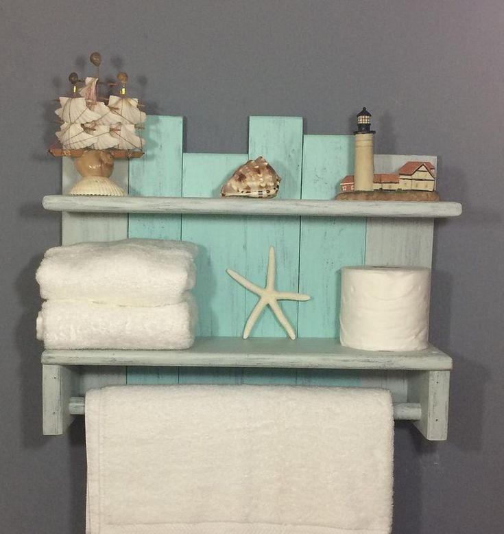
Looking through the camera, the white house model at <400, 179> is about 143 centimetres away.
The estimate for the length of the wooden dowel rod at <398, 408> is 47 centimetres.
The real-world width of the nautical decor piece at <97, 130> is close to 11 centimetres.
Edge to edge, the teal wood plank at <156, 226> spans 7 centimetres.
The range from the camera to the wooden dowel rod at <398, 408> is 144 centimetres.
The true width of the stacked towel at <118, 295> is 19 centimetres.
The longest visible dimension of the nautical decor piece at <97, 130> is 18 centimetres.
